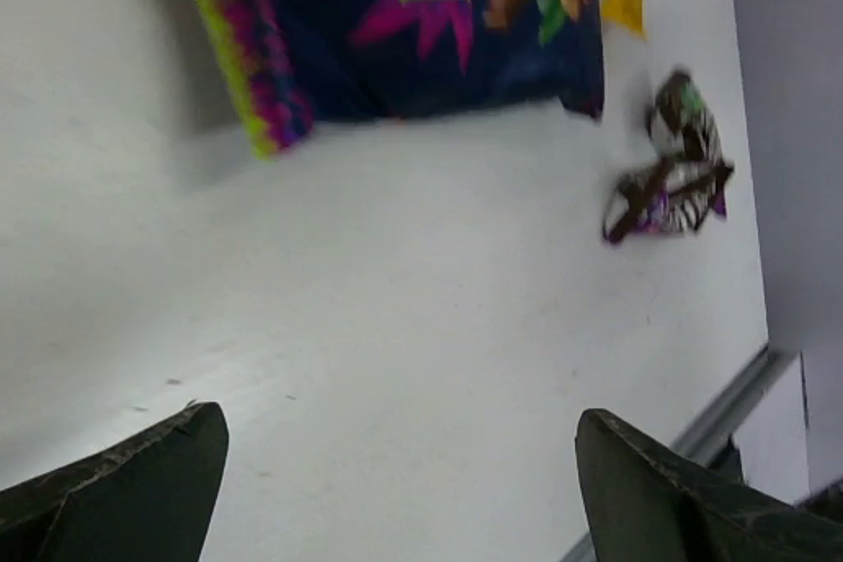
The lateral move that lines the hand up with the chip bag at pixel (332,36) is 3 centimetres to the left.
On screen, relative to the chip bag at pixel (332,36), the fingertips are lower.
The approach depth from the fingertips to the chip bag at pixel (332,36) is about 14 centimetres.
